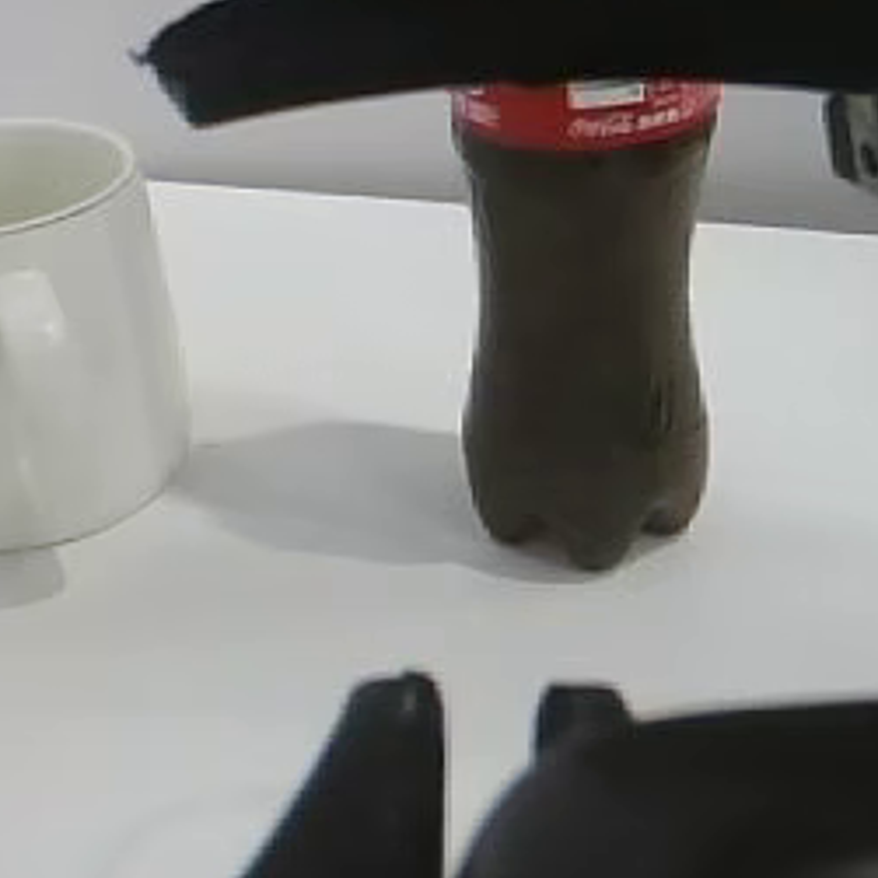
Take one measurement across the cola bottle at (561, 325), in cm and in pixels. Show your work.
Actual size ≈ 5.2 cm
Edge pixels: (477, 325), (690, 325)
Size in pixels = 690 - 477 = 213 px
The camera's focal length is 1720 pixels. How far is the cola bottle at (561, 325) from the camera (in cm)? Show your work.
Depth = focal length · actual size / size in pixels = 1720 · 5.2 / 213 = 42.0 cm
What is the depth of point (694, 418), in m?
0.434
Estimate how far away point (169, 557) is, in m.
0.442
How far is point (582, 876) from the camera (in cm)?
7.4
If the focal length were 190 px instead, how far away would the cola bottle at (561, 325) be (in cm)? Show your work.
Depth = focal length · actual size / size in pixels = 190 · 5.2 / 213 = 4.6 cm
